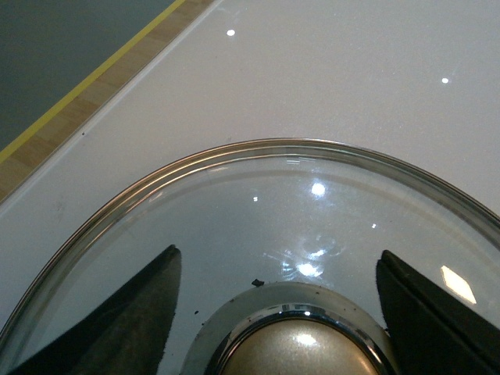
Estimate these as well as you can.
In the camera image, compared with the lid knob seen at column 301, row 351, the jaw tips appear higher.
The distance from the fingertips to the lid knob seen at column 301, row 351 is 3.6cm.
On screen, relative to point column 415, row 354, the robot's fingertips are higher.
